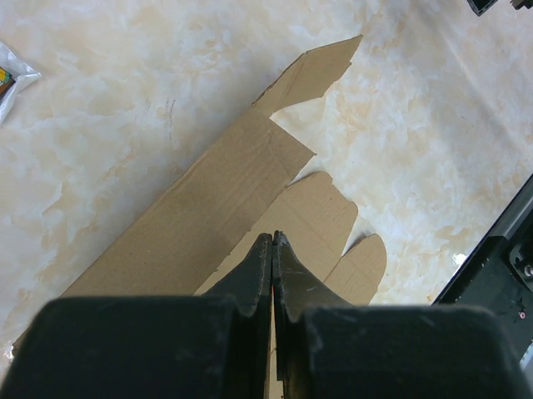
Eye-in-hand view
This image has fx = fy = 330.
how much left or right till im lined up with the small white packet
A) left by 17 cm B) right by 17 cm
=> A
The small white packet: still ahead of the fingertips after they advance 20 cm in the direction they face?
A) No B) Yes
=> A
